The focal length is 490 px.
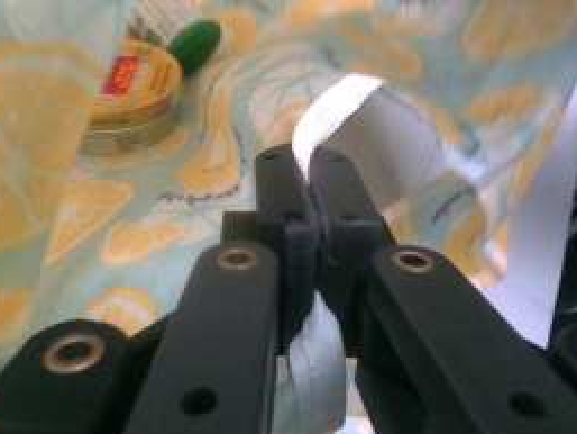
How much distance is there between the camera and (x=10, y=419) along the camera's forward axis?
0.044 m

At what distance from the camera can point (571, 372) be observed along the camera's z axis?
0.184 ft

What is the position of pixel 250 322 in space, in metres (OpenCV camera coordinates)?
(-0.005, 0.013, 0.059)

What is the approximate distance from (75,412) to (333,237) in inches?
1.74

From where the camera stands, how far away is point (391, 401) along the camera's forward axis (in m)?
0.070

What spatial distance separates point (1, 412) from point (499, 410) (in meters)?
0.048

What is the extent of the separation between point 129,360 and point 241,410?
0.015 meters

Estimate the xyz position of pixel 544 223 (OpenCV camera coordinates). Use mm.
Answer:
(166, 5, 324)

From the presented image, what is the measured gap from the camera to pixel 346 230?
0.076 m

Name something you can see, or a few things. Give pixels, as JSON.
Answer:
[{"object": "tin", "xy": [131, 97]}, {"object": "green-capped bottle", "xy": [176, 21]}]

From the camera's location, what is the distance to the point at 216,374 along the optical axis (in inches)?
1.96

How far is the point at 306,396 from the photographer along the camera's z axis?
0.268 ft

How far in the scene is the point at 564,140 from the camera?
36.4 centimetres

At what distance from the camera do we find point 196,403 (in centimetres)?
4.8
